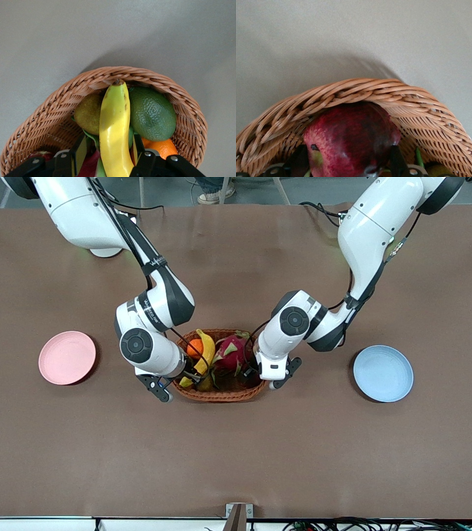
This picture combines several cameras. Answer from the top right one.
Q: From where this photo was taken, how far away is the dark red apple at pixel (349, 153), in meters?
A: The camera is 0.119 m from the dark red apple at pixel (349, 153).
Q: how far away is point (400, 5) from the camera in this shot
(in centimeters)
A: About 17.8 cm from the camera.
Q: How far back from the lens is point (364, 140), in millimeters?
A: Maybe 125 mm.
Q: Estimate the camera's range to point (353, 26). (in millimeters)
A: Looks like 176 mm.
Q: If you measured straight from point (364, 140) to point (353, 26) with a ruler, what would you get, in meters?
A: Estimated: 0.112 m.
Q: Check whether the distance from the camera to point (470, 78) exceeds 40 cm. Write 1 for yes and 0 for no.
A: 0
